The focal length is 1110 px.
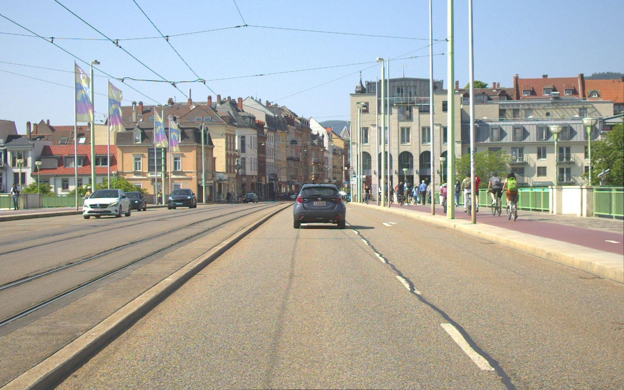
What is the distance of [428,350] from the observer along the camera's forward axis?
9.96m

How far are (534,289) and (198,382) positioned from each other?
27.5 feet

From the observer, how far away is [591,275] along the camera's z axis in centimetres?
1823

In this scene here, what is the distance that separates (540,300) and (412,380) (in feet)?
20.7

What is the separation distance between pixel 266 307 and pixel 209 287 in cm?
231

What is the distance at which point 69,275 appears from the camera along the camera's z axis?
55.0 feet

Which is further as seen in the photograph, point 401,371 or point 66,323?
point 66,323

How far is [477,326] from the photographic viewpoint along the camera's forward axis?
38.4ft

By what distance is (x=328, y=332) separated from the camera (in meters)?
11.0

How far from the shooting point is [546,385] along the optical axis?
830 centimetres

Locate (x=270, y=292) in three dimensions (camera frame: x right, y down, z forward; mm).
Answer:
(-522, 1346, 14860)

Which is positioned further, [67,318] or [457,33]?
[457,33]

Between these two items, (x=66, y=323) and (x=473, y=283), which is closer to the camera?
(x=66, y=323)

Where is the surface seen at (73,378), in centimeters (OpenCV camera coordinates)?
(-177, 140, 836)

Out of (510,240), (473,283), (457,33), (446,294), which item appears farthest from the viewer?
(457,33)

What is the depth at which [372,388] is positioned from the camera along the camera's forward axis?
8071 mm

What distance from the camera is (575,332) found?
1126 centimetres

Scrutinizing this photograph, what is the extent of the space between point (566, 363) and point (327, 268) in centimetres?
974

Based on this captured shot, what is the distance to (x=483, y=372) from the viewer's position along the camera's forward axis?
8831 mm

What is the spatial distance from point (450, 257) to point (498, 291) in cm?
661

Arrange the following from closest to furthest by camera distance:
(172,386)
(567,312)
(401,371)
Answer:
(172,386)
(401,371)
(567,312)

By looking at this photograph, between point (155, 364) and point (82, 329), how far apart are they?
1699 millimetres

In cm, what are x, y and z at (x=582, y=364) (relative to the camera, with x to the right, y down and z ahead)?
(227, 143, 925)
